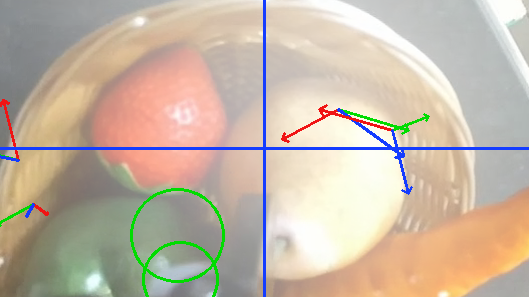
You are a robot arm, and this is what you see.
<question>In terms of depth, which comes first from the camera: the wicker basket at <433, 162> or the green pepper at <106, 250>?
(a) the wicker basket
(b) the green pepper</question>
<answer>b</answer>
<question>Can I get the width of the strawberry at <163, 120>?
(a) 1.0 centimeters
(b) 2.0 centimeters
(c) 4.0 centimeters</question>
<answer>c</answer>
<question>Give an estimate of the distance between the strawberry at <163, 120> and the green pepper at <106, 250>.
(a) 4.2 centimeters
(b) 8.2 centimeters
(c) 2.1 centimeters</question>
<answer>a</answer>
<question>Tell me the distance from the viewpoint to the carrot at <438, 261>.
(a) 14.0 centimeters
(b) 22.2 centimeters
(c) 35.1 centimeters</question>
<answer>b</answer>
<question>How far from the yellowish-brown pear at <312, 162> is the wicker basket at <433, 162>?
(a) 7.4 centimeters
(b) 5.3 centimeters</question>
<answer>b</answer>
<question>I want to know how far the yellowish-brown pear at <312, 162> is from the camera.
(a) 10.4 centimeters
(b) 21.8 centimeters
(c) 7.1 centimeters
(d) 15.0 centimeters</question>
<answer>b</answer>
